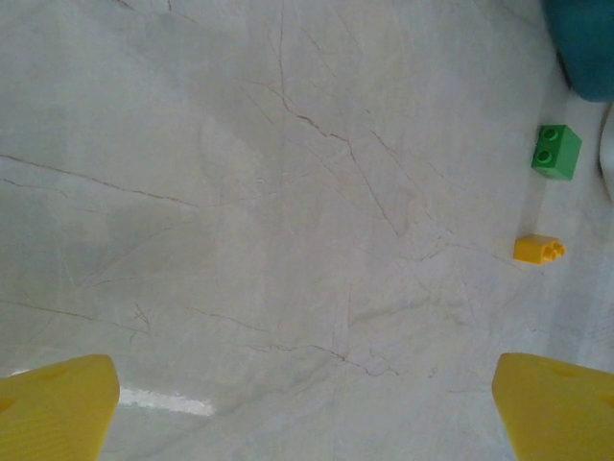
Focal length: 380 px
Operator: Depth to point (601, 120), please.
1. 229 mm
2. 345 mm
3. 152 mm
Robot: 2. 345 mm
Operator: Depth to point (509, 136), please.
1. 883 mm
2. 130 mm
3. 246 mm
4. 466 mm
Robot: 3. 246 mm
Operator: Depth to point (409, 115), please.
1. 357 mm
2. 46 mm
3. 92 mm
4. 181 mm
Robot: 4. 181 mm
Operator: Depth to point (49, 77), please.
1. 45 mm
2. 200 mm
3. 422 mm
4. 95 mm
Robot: 4. 95 mm
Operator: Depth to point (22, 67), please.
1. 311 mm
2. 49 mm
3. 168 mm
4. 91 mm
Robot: 4. 91 mm
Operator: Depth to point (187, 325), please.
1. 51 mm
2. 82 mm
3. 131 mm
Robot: 3. 131 mm
